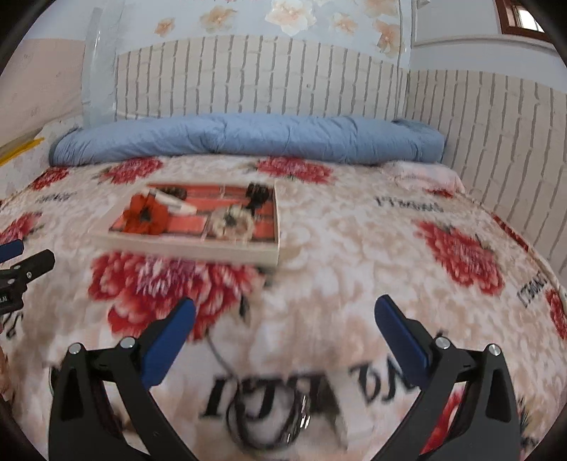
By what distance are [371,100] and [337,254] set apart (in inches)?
47.90

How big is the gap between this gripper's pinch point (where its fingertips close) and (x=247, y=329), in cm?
12.2

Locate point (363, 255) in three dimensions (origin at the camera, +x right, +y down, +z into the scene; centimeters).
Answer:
(13.0, 3.7, 34.2)

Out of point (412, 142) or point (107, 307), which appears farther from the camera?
point (412, 142)

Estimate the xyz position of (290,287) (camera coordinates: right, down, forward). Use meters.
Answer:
(0.008, 0.072, 0.279)

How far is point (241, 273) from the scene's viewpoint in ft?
0.962

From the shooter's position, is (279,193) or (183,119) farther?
(183,119)

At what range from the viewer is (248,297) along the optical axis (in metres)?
0.260

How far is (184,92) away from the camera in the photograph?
0.945 m

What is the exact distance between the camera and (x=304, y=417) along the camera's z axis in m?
0.140

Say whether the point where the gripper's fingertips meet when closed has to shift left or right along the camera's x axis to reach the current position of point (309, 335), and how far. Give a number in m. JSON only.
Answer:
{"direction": "right", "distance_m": 0.027}

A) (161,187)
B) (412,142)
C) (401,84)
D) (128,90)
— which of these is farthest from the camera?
(401,84)

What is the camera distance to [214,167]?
0.652 m

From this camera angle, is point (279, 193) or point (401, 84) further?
point (401, 84)

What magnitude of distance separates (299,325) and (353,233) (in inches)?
8.83

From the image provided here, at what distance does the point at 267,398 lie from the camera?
6.08 inches

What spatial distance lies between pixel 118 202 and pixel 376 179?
0.787 m

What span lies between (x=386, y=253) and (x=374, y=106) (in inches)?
46.37

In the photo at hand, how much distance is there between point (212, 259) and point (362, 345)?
0.225 meters

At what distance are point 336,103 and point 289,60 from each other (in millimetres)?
375

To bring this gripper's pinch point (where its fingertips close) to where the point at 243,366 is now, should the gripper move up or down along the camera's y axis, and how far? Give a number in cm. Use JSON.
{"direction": "down", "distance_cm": 9.4}

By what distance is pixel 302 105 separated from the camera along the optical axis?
3.571 ft

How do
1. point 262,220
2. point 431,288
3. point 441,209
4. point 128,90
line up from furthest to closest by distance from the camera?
point 128,90, point 441,209, point 262,220, point 431,288

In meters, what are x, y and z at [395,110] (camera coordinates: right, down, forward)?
(0.721, -0.791, 1.124)

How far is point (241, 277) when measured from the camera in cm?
28.7

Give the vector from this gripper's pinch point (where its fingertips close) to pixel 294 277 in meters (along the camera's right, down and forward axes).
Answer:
(0.013, 0.025, 0.165)

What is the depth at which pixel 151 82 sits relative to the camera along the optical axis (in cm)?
86.2
